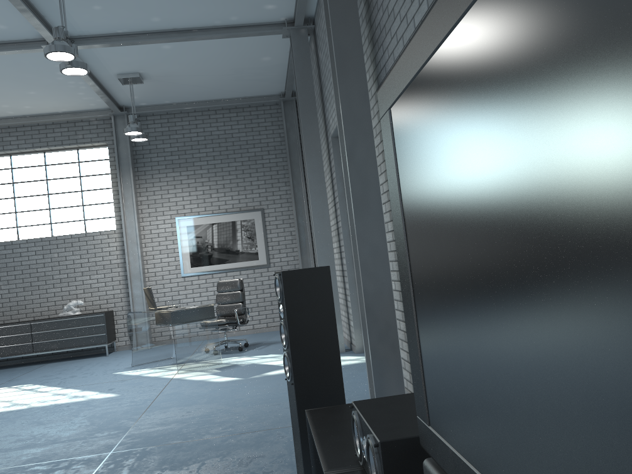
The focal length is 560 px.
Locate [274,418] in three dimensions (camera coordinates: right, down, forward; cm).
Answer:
(-30, 130, 398)

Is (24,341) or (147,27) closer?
(147,27)

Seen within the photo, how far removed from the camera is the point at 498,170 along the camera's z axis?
642 mm

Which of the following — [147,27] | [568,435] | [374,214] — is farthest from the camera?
[147,27]

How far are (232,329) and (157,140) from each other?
3766mm

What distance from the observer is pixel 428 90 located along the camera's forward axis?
86 centimetres

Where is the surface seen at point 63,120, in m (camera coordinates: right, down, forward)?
(-4.16, -1.92, 9.18)

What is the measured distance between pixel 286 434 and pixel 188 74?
6.03 meters

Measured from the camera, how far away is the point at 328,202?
721cm

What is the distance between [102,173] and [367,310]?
7252mm

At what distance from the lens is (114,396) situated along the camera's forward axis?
214 inches

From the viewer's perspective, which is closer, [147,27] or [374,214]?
[374,214]

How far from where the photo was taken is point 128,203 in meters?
9.18

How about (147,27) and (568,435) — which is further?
(147,27)

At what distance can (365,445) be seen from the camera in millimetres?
1400

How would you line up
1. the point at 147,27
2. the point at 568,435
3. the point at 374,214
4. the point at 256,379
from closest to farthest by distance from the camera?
1. the point at 568,435
2. the point at 374,214
3. the point at 256,379
4. the point at 147,27

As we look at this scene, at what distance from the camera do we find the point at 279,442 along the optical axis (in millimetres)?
3423

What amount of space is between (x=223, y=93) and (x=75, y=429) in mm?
6165

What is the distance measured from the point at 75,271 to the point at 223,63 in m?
4.27

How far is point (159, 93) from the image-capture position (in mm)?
8759

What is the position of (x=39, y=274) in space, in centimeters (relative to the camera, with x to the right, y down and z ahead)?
(-455, 62, 919)

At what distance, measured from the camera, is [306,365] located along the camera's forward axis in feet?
8.59

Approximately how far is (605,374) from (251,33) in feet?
22.2
